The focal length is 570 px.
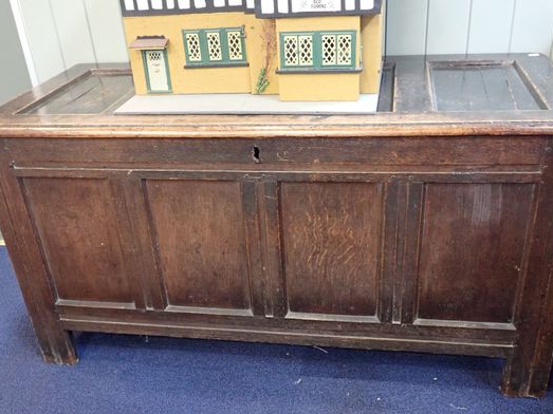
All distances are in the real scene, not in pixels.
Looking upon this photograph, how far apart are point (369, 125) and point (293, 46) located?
31 cm

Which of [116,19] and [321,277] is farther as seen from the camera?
[116,19]

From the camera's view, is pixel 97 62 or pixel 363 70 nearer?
pixel 363 70

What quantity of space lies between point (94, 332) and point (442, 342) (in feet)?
3.82

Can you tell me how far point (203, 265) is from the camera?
64.8 inches

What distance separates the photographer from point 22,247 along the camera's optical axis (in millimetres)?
1700

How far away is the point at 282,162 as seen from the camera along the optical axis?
1430 mm

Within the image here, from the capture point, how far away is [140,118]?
4.89 feet

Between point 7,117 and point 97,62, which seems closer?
point 7,117

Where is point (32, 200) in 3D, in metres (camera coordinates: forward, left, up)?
(1.63, 0.69, 0.02)

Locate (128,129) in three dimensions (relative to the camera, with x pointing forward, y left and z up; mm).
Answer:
(1436, 371, 195)

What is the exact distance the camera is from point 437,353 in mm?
1686

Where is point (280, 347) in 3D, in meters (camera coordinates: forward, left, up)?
(1.94, -0.01, -0.48)

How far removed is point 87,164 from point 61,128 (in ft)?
0.38

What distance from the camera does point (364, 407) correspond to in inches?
66.1

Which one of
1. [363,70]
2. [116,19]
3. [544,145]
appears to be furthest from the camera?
[116,19]

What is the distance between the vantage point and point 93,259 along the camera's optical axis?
170 centimetres

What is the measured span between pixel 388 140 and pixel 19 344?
1496mm

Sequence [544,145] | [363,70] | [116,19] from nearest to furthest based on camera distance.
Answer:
[544,145] → [363,70] → [116,19]

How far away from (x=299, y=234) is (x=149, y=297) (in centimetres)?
52

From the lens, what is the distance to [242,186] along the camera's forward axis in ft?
4.90

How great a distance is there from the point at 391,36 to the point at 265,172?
784 millimetres

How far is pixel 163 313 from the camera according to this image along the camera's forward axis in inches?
68.7
